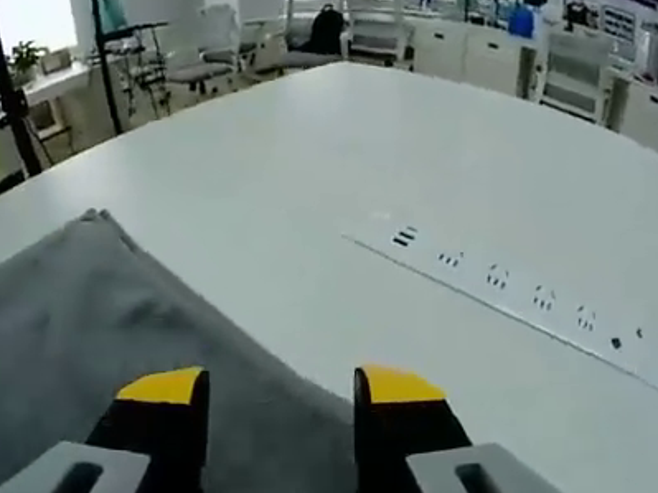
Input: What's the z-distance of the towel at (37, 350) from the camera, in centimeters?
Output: ~17.7 cm
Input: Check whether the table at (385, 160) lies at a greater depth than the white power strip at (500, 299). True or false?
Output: true
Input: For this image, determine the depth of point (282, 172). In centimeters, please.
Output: ~36.9 cm
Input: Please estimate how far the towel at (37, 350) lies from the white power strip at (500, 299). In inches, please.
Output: ~13.2 in
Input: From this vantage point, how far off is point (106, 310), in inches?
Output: ~8.5 in
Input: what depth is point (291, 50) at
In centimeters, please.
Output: ~242.3 cm
